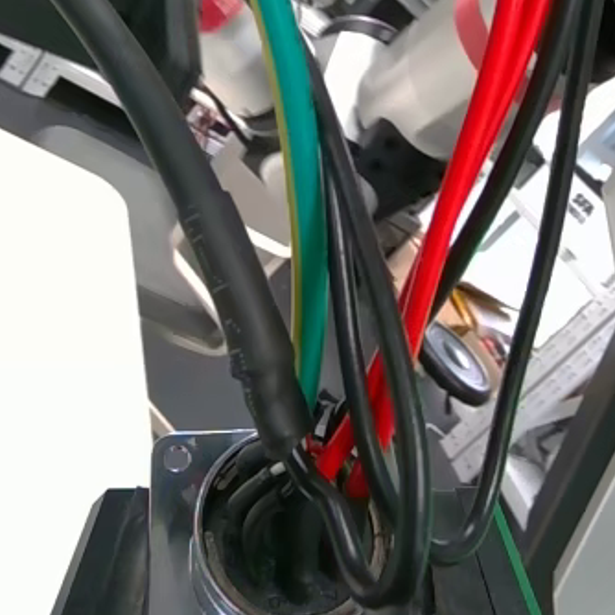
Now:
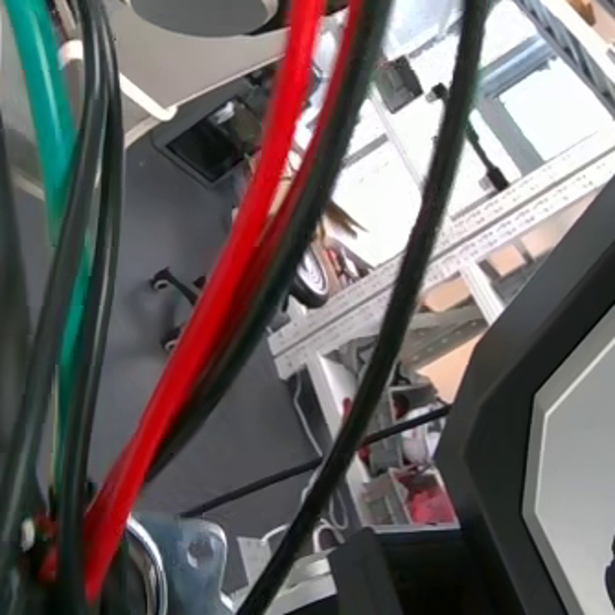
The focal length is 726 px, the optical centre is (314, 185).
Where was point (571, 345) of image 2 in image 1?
[572, 527]
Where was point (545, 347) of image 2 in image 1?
[555, 528]
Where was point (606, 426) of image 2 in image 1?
[596, 608]
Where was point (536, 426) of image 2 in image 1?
[552, 605]
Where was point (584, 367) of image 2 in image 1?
[576, 552]
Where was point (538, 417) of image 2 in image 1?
[552, 597]
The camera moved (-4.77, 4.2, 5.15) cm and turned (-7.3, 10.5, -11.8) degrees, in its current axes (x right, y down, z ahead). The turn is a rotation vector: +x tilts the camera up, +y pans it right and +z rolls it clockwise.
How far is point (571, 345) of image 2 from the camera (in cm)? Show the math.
Same point in image 1: (572, 527)
Lens distortion: small
Without the rotation = (572, 527) rotated by (7.3, -10.5, 11.8) degrees = (363, 438)
Disparity in x = 363 − 571 = -208 px
Pixels from centre = 363 − 314 = 49 px
Depth = (focal length × move right − pixels from centre × move ahead) / disparity = (726 × (-4.77) − 49 × 5.15) / (-208) = (-3463.02 − 252.35) / (-208) = -3715.37 / (-208) = 17.9 cm
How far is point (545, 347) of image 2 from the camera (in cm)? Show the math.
Same point in image 1: (555, 528)
Lens distortion: small
Without the rotation = (555, 528) rotated by (7.3, -10.5, 11.8) degrees = (348, 437)
Disparity in x = 348 − 545 = -197 px
Pixels from centre = 348 − 314 = 34 px
Depth = (focal length × move right − pixels from centre × move ahead) / disparity = (726 × (-4.77) − 34 × 5.15) / (-197) = (-3463.02 − 175.1) / (-197) = -3638.12 / (-197) = 18.5 cm
